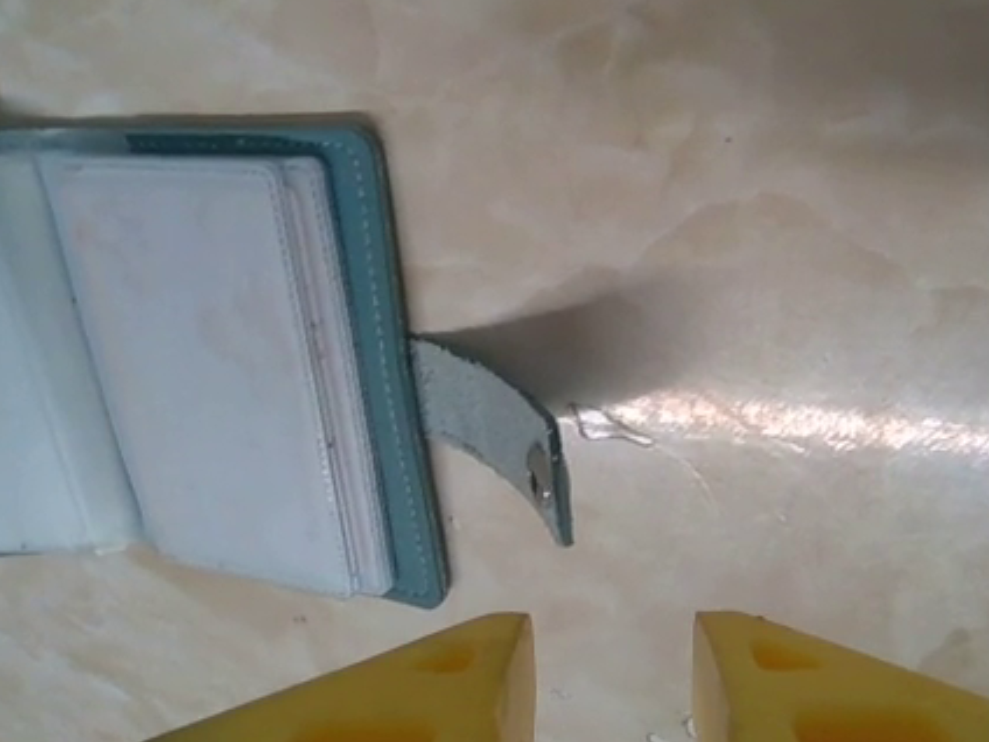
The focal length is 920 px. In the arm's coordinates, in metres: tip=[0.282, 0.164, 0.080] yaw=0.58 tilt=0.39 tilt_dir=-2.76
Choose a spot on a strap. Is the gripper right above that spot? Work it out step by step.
Strap: pixel (477, 409)
Where the gripper would land: (768, 372)
Offset right in the image ≈ -0.052 m
Offset up in the image ≈ -0.012 m
Image right, in the arm's axes = (cos(yaw), sin(yaw)) = (cos(0.58), sin(0.58)) = (0.836, 0.548)
Image up, in the arm's axes = (-sin(yaw), cos(yaw)) = (-0.548, 0.836)
Move = offset right × image right + offset up × image up = -0.052 × (0.836, 0.548) + (-0.012) × (-0.548, 0.836) = (-0.037, -0.039) m
Goal = tip + move = (0.282, 0.164) + (-0.037, -0.039) = (0.245, 0.125) m
Length of the move = √((-0.037)² + (-0.039)²) = 0.054 m
Lined up (within 0.02 m)? 0.054 ≥ 0.02, so no
